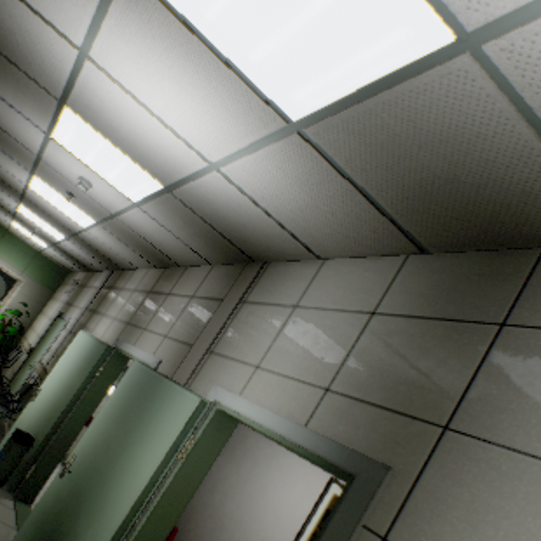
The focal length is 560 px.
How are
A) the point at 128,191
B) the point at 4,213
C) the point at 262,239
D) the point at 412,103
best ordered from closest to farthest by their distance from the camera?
the point at 412,103 < the point at 262,239 < the point at 128,191 < the point at 4,213

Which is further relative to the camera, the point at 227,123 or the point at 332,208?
the point at 332,208

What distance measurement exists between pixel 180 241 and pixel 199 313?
2.79ft

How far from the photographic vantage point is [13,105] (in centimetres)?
476

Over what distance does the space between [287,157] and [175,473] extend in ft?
6.98

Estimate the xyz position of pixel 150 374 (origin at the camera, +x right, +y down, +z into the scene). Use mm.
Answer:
(-1014, 874, 4518)

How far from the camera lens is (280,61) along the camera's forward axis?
7.67 feet

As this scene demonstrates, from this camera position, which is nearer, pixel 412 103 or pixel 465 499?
pixel 465 499

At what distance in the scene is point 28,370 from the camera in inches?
409

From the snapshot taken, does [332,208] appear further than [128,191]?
No

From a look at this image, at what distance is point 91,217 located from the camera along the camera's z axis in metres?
6.98

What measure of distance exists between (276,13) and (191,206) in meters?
2.50

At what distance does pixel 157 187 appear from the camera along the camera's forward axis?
452cm

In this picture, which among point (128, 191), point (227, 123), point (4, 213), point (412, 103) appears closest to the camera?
point (412, 103)

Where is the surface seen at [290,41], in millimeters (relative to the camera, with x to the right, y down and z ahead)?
(58, -858, 2201)

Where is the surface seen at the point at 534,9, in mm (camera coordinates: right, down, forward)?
(681, -680, 1627)

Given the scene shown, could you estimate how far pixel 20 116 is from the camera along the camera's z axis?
16.1ft

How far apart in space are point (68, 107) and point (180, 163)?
1024 mm

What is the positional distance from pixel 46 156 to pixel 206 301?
229 centimetres

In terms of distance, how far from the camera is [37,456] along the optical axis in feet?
20.1

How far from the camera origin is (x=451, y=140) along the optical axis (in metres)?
2.21

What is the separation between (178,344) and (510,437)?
11.4 feet

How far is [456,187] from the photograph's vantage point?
2.44 m
